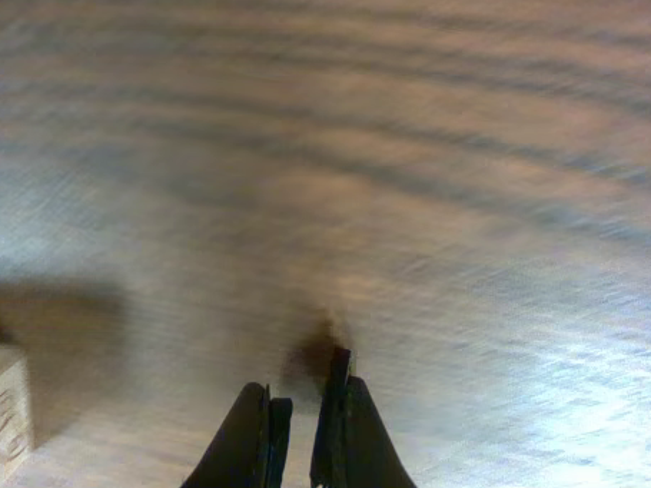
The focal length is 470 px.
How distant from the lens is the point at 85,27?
81 millimetres

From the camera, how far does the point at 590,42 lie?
0.08 meters

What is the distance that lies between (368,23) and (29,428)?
11.6 cm

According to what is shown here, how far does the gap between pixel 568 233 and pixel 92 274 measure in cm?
9.5

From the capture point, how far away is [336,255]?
0.09 metres

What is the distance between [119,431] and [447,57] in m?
0.10

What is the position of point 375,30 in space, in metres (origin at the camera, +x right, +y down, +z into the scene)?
(0.009, -0.037, 0.081)

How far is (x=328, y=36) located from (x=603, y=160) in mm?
53

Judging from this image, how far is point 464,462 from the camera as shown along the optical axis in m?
0.10

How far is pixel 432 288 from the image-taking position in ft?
0.31

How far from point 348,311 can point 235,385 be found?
30 mm

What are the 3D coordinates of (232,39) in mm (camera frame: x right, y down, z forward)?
(-17, -37, 82)

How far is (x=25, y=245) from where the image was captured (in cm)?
9.3

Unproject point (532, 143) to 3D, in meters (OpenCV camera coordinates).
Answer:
(0.036, -0.018, 0.086)

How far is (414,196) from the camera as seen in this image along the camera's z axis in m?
0.09

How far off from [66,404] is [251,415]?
5.7 cm

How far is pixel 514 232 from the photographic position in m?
0.09

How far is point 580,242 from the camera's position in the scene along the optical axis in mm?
91
